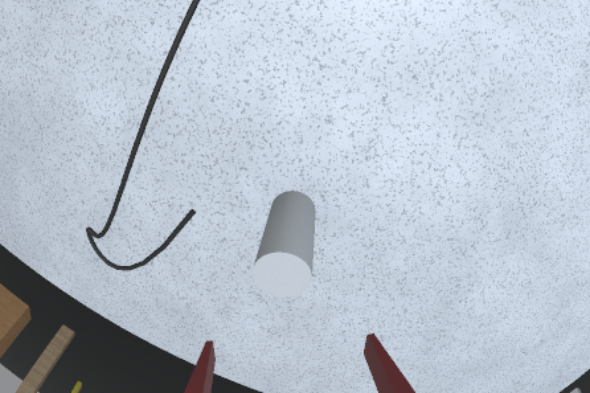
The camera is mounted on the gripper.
Prompt: camera to the cylinder at (287,246) distance pls
Response: 12.7 centimetres.

Prompt: What's the fingertip-to-target distance if the target is the spot at (191,230)?
Response: 10.8 centimetres.

Prompt: Tell me how to nudge the arm so it's aiming right at the cylinder at (287,246).
Response: 0.0 centimetres left, then 3.2 centimetres up.

